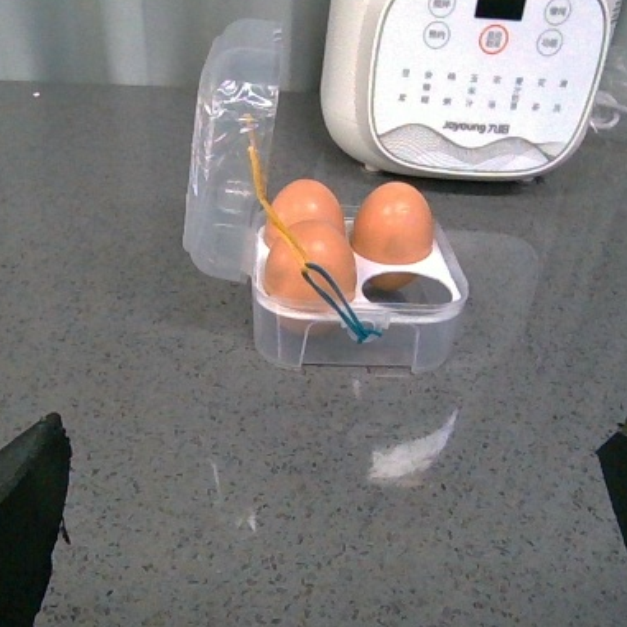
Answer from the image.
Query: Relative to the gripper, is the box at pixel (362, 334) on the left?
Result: No
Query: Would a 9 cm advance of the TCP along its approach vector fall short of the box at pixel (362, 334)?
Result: Yes
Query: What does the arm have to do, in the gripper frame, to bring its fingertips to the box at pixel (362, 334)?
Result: Right 2.9 cm / down 9.0 cm / forward 16.8 cm
